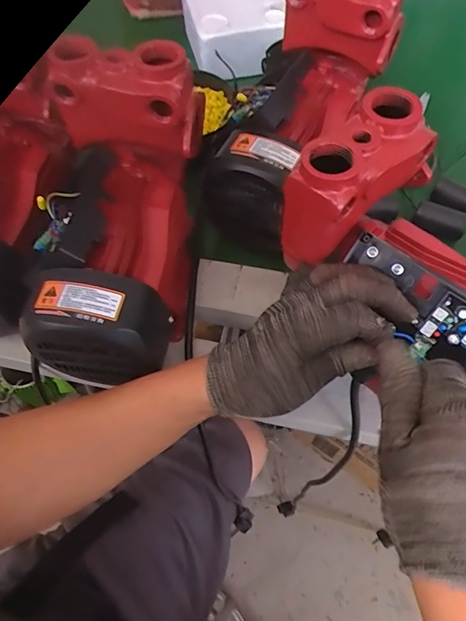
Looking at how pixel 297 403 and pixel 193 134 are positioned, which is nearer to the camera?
pixel 297 403

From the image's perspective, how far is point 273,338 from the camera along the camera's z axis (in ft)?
1.012

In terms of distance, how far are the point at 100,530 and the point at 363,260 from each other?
1.340 feet

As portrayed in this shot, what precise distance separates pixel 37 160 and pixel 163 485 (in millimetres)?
405

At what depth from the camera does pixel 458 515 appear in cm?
21.8

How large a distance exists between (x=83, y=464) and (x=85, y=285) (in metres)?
0.144

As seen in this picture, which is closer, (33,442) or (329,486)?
(33,442)

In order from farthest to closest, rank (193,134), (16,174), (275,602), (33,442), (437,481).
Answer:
1. (275,602)
2. (16,174)
3. (193,134)
4. (33,442)
5. (437,481)

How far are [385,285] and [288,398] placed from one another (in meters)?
0.109

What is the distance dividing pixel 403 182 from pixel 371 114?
0.064 metres

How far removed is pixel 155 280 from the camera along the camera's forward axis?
14.43 inches

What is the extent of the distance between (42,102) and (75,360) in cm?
23.3

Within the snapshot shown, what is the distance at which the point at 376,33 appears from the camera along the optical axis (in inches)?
15.99

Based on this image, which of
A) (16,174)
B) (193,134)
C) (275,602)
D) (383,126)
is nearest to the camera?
(383,126)

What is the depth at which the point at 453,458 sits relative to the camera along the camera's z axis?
0.728 ft

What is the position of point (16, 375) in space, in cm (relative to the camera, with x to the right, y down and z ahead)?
(-52.5, 15.9, 104.5)

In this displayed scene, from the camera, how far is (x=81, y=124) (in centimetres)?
44.4

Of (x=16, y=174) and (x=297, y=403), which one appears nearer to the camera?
(x=297, y=403)

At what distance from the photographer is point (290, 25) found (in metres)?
0.448

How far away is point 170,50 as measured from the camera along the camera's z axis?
0.360m

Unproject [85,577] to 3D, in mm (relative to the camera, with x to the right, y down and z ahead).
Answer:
(-154, 278, 448)

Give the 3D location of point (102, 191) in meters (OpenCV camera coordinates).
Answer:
(-0.119, -0.108, 0.393)

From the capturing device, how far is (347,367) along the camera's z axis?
0.318 metres
